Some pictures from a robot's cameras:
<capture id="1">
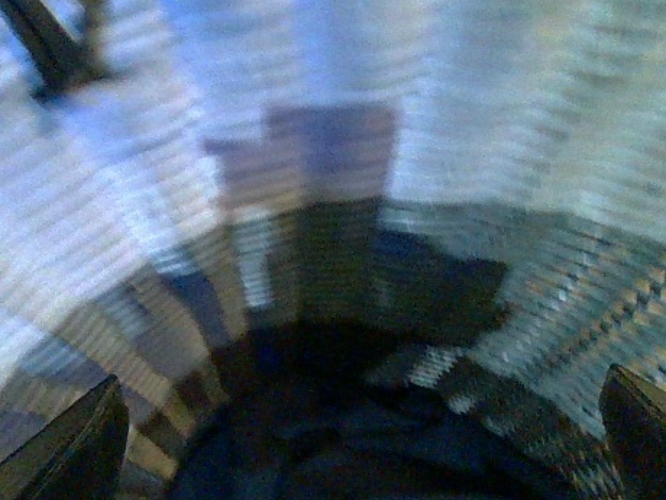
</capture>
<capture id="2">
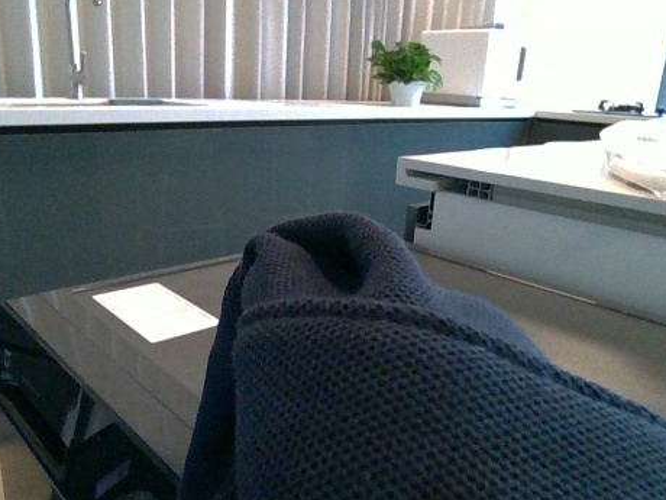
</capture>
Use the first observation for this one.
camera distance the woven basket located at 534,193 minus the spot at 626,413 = 17 cm
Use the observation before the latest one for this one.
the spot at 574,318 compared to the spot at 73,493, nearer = the spot at 73,493
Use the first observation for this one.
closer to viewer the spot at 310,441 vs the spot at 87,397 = the spot at 87,397
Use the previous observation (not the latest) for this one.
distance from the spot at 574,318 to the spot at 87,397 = 29 cm
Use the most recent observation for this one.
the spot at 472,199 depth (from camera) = 81 cm
